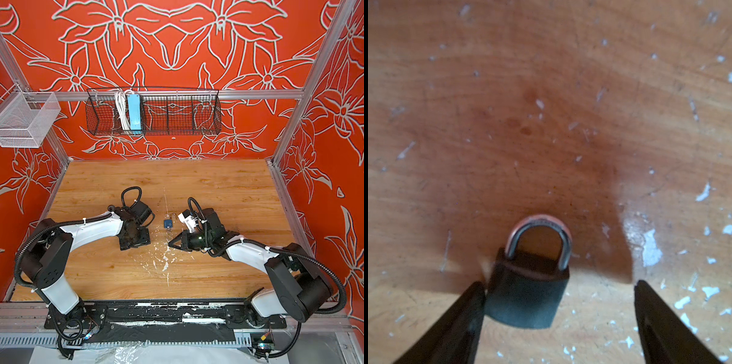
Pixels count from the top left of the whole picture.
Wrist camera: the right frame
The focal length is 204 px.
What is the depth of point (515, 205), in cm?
8.6
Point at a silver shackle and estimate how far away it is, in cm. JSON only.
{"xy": [539, 239], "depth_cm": 9.1}
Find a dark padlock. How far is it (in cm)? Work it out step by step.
Location: (527, 293)
Edges: (515, 326), (548, 215)
Apparent size = √((548 - 515)² + (326 - 215)²) = 116 px
Physical size ≈ 4.7 cm
Depth = focal length · physical size / apparent size = 204 · 4.7 / 116 = 8.3 cm
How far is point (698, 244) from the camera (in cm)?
9.7
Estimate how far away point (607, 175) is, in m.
0.08
